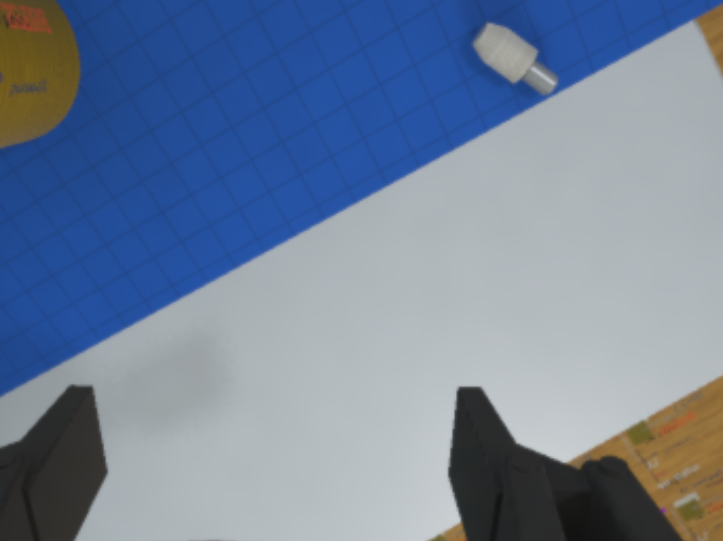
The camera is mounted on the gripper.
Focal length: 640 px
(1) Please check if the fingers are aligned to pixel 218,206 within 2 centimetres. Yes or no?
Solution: no
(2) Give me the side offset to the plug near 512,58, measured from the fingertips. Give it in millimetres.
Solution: 82 millimetres to the right
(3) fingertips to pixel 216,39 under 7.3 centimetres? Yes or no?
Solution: no
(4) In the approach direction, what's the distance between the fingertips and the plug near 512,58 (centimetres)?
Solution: 14.5 centimetres
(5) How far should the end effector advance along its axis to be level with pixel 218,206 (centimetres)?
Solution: 15.8 centimetres
